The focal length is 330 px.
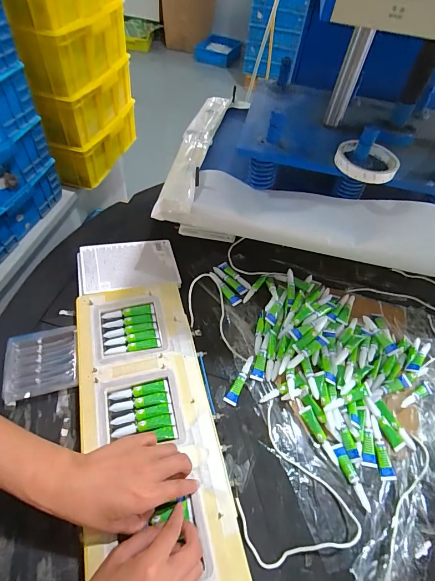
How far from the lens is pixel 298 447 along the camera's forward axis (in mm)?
463

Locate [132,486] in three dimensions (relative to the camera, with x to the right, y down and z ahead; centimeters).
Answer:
(-8.4, 19.6, 32.7)

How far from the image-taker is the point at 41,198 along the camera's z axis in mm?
930

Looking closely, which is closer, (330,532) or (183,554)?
(183,554)

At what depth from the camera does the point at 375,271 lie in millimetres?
681

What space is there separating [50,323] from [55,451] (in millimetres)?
270

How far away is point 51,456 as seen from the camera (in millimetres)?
327

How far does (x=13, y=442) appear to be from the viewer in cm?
32.0

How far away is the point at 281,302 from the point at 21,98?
0.769m

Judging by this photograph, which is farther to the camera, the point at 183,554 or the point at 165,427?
the point at 165,427

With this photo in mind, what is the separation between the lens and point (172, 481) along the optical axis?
360mm

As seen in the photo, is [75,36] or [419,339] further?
[75,36]

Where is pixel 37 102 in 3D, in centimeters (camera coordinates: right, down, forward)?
(-47.5, -49.5, 86.4)

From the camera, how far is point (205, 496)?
38.9cm

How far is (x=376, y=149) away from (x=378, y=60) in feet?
0.609

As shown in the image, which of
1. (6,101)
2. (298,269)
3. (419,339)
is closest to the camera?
(419,339)

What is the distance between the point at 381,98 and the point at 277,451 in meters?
0.662

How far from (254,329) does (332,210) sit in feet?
0.762

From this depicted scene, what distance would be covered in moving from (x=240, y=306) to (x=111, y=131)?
0.805 metres

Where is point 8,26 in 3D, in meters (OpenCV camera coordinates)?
(-0.448, -0.564, 0.701)

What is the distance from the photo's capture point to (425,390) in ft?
1.718

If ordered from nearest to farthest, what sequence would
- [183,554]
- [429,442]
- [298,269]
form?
[183,554]
[429,442]
[298,269]

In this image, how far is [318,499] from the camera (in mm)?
430
